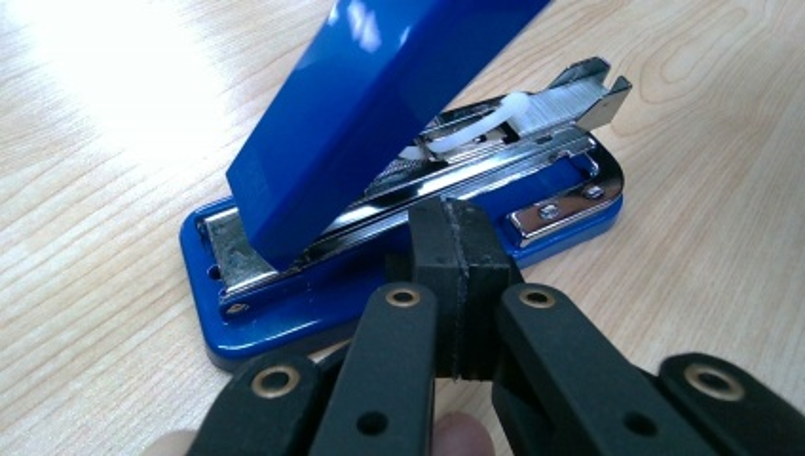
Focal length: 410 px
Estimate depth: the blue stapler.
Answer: ~0.08 metres
